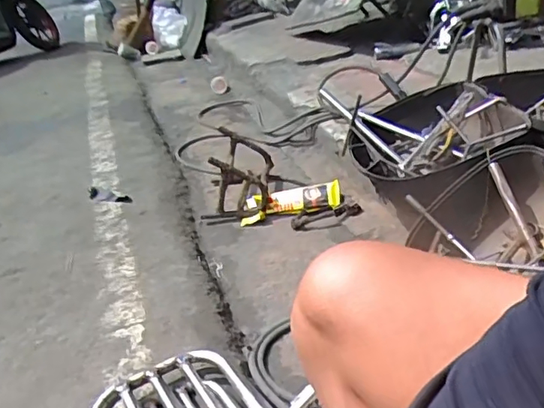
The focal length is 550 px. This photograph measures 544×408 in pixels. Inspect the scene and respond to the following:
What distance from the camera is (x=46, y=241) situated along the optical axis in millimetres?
1583

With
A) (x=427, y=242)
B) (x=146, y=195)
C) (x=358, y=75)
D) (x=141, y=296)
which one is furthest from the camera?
(x=358, y=75)

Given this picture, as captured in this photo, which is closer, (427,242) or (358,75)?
(427,242)

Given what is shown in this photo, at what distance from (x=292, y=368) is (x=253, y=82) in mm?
1822

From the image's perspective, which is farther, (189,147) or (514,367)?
(189,147)

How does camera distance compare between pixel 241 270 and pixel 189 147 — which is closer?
pixel 241 270

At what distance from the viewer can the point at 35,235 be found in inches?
64.35

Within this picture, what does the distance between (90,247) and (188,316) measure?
45.1 centimetres

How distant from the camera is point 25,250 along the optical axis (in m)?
1.536

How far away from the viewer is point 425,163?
126.2cm

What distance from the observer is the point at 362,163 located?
135.0cm

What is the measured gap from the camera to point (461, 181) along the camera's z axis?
3.561ft

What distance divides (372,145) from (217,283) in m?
0.510

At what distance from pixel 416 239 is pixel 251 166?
925 millimetres

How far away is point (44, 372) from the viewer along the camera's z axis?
109.3 cm

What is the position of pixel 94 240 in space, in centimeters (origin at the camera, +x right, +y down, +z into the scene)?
(-49.1, 10.1, 153.0)

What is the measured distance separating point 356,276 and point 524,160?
782 mm

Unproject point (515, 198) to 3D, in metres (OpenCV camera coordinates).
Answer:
(0.483, -0.011, 1.077)

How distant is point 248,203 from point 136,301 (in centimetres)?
49.3

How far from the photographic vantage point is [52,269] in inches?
56.07

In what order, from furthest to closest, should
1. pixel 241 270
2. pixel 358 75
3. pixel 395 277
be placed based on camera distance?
pixel 358 75
pixel 241 270
pixel 395 277

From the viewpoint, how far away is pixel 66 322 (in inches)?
47.80

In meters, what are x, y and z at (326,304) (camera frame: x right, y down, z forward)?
(0.044, 0.082, 0.445)
